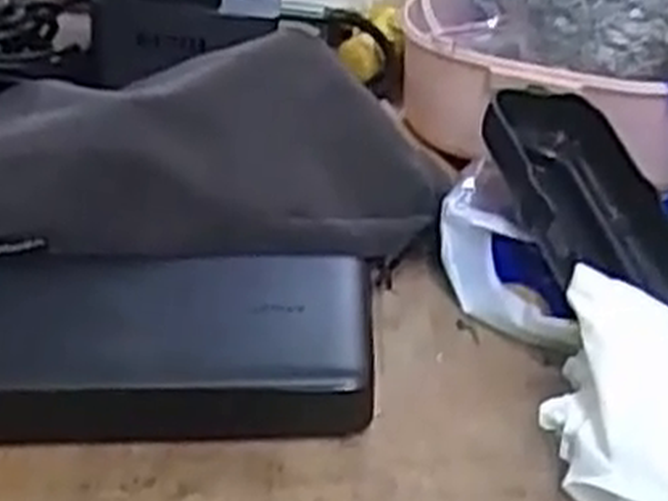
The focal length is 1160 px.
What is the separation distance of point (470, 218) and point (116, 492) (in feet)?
0.52

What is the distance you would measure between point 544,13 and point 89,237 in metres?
0.20

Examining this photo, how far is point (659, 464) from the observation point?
1.043ft

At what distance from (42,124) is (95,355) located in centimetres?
9.7

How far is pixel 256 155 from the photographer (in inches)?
17.11

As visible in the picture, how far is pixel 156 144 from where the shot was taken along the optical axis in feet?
1.40

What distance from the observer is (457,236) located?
42.6 cm

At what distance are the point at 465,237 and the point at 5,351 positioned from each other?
16.4cm

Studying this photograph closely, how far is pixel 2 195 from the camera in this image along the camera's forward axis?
0.41 m

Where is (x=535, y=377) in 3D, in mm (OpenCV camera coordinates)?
(69, 44, 392)

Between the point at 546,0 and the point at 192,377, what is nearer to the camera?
the point at 192,377

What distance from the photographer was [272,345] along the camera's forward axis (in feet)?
1.22

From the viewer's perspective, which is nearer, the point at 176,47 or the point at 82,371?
the point at 82,371

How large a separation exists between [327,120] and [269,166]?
1.25 inches

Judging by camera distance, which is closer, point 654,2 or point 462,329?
point 462,329

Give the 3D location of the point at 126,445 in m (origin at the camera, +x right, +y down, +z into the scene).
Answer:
(-0.065, 0.061, 0.369)

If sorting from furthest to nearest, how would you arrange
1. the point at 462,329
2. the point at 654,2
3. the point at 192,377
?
1. the point at 654,2
2. the point at 462,329
3. the point at 192,377

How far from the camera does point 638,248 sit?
421 mm

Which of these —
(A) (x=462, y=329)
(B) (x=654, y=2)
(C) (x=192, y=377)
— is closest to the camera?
(C) (x=192, y=377)

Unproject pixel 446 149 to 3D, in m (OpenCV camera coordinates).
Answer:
(0.050, -0.045, 0.509)

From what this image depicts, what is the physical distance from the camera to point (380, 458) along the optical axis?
0.36 meters

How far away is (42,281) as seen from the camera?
40.9 cm

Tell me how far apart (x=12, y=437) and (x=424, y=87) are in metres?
0.23
